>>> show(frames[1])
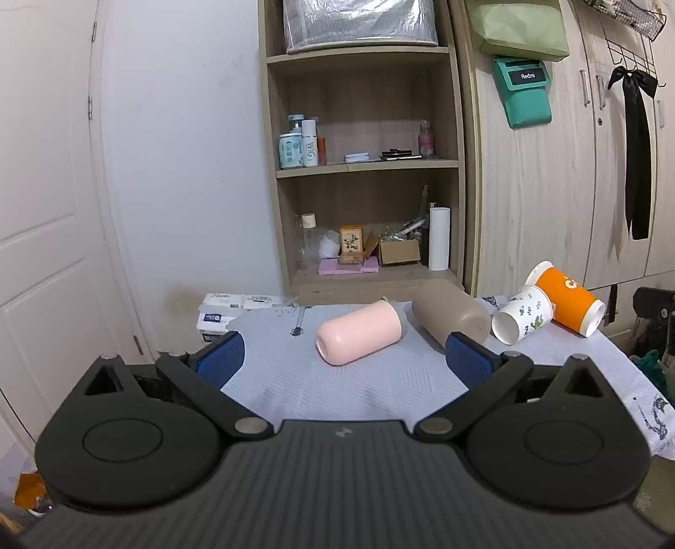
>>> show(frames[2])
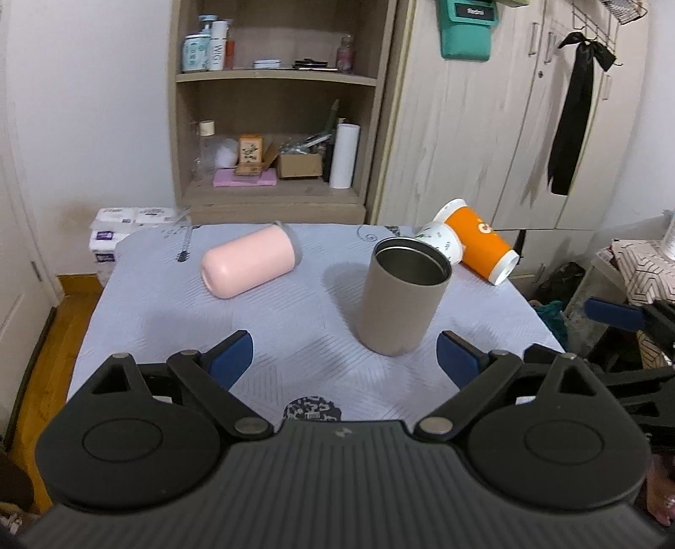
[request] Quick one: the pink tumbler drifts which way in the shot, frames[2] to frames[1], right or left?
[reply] right
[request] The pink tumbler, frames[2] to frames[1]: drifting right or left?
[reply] right
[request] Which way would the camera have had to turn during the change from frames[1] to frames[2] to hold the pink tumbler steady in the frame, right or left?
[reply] left
